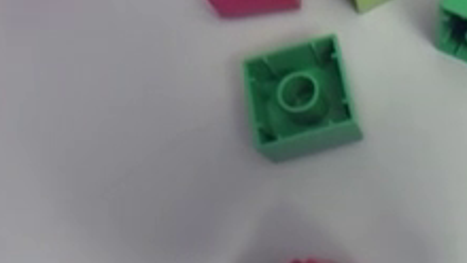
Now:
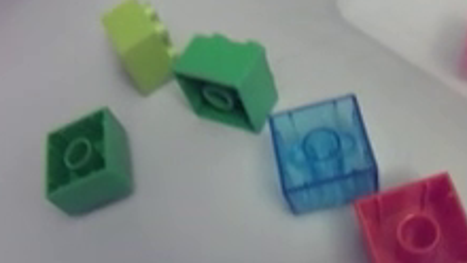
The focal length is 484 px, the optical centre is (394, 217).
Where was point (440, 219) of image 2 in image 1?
out of view
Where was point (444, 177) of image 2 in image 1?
out of view
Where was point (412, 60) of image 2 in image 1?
out of view
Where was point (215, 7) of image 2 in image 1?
out of view
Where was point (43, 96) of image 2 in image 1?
out of view
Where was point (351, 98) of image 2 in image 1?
out of view
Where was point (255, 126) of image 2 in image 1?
out of view
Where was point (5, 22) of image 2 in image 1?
out of view
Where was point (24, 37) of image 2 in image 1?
out of view
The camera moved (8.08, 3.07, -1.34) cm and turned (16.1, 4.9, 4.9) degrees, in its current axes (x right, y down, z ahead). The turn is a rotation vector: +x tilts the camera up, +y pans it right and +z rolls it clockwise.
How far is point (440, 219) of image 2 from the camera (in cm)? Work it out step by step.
Same point in image 1: out of view, so can't triangulate
Depth ≈ 15.3 cm
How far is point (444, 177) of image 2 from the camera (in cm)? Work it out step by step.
Same point in image 1: out of view, so can't triangulate
Depth ≈ 15.3 cm
